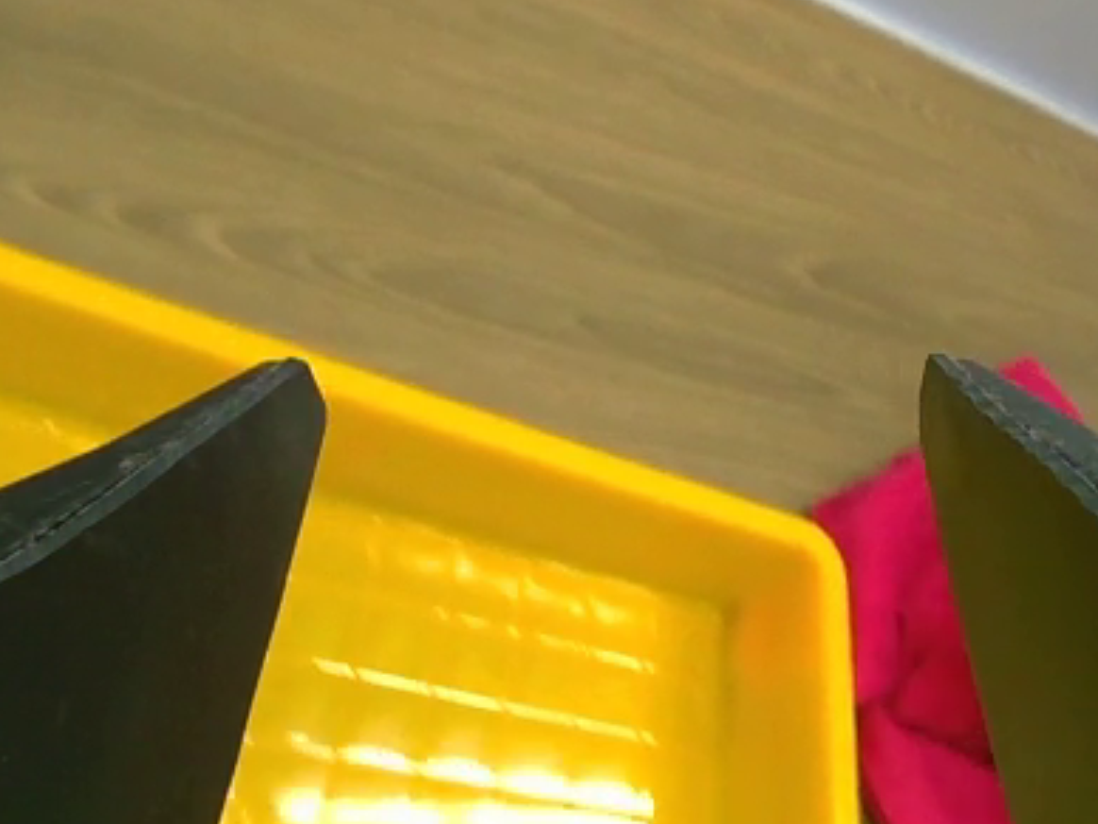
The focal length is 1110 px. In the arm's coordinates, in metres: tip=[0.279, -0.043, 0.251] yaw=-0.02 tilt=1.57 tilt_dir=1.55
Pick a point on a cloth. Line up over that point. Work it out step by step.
Cloth: at (932, 794)
Spot straight below the gripper: (189, 777)
Error right in the picture ≈ 0.272 m
Error up in the picture ≈ 0.025 m
Picture right, in the arm's axes = (cos(yaw), sin(yaw)) = (cos(-0.02), sin(-0.02)) = (1.000, -0.020)
Picture up, in the arm's axes = (-sin(yaw), cos(yaw)) = (0.020, 1.000)
Move = error right × picture right + error up × picture up = 0.272 × (1.000, -0.020) + 0.025 × (0.020, 1.000) = (0.273, 0.020) m
New position = tip + move = (0.279, -0.043) + (0.273, 0.020) = (0.552, -0.023) m
Length of the move = √(0.273² + 0.020²) = 0.274 m
Lined up already (within 0.02 m)? 0.274 ≥ 0.02, so no
